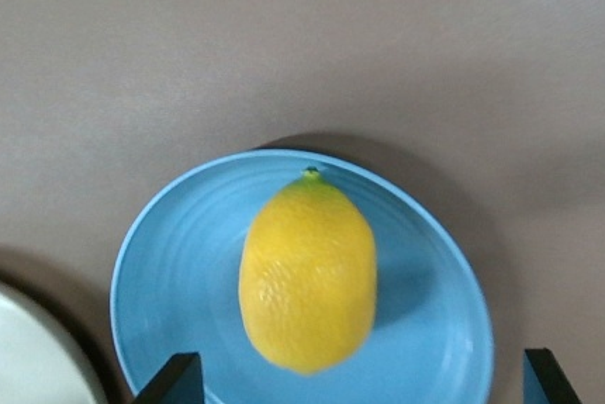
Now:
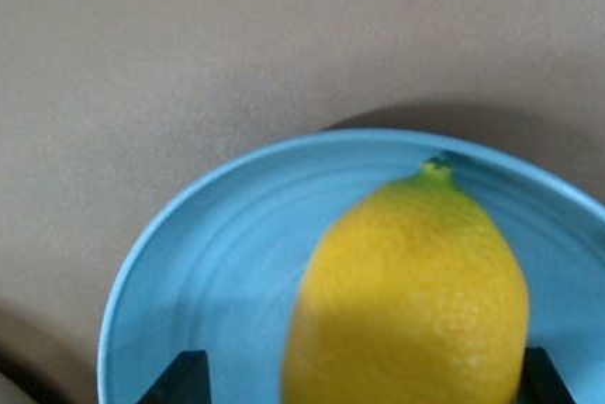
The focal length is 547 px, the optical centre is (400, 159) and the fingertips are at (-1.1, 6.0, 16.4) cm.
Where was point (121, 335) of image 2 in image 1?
[125, 286]
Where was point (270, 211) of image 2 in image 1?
[225, 197]
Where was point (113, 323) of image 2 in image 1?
[119, 279]
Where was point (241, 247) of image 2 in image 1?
[204, 220]
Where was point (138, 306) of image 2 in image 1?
[136, 264]
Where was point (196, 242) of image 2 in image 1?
[174, 219]
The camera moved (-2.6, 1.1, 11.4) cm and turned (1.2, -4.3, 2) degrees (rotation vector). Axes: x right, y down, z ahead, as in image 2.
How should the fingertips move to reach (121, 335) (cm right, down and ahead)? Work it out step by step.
In image 1: (125, 286)
Lens distortion: small
Corrected for the turn = (125, 286) rotated by (-1.2, 4.3, -2) degrees = (178, 302)
Disparity in x = 178 − 121 = 57 px
Pixels from centre = 178 − 400 = -222 px
Depth = (focal length × move right − pixels from centre × move ahead) / disparity = (547 × (-2.6) − (-222) × 11.4) / 57 = (-1422.2 − (-2530.8)) / 57 = 1108.6 / 57 = 19.4 cm
Right of the camera ≈ -10.0 cm
Down from the camera ≈ 6.3 cm
Offset = (right, down, depth) − fingertips = (-10.0, 6.3, 19.4) − (-1.1, 6.0, 16.4) = (-8.9, 0.3, 3.0) cm
Between the fingers? no
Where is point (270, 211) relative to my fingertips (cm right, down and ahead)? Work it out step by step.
In image 1: (225, 197)
Lens distortion: small
Corrected for the turn = (225, 197) rotated by (-1.2, 4.3, -2) degrees = (271, 213)
Disparity in y = 213 − 211 = 2 px, too small to triangulate
Depth by eye ≈ 17.9 cm
Right of the camera = (x − centre x) × depth / focal length = (270 − 400) × 17.9 / 547 = -4.3 cm
Down from the camera = (y − centre y) × depth / focal length = (211 − 159) × 17.9 / 547 = 1.7 cm
Offset = (right, down, depth) − fingertips = (-4.3, 1.7, 17.9) − (-1.1, 6.0, 16.4) = (-3.2, -4.3, 1.5) cm
Between the fingers? no
